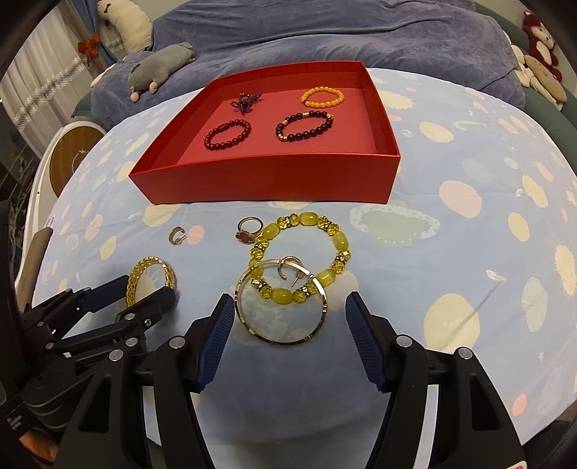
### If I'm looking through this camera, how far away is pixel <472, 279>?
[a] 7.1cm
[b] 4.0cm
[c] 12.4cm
[c] 12.4cm

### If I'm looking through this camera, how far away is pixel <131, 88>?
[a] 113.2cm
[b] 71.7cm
[b] 71.7cm

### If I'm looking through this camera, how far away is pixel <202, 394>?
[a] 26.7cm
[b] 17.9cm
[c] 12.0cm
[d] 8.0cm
[c] 12.0cm

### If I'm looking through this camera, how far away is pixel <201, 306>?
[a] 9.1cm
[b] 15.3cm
[b] 15.3cm

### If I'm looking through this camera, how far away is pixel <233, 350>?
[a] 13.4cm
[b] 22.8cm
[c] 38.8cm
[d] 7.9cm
[a] 13.4cm

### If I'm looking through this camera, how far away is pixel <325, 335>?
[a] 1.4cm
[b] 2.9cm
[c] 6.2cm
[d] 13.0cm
[d] 13.0cm

